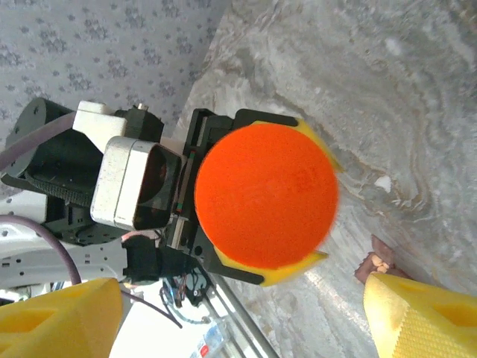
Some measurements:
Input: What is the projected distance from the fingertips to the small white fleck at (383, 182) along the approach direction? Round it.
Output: 10 in
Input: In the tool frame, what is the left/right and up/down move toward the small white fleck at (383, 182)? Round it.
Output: right 7 in, down 3 in
